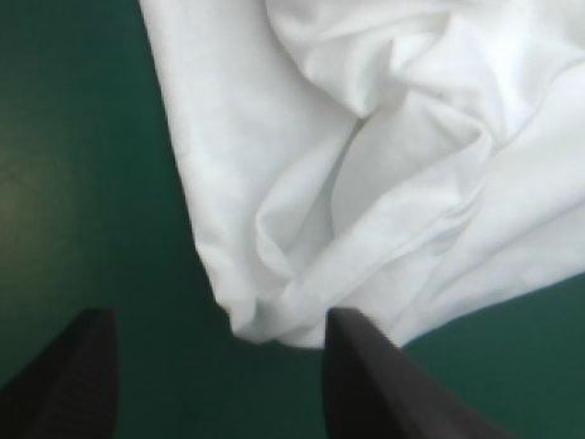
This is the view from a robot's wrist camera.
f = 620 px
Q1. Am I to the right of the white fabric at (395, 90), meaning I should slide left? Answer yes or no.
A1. no

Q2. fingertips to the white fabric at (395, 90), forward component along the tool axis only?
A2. 8.0 cm

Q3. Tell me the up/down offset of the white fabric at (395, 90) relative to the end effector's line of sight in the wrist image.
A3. 3.4 cm up

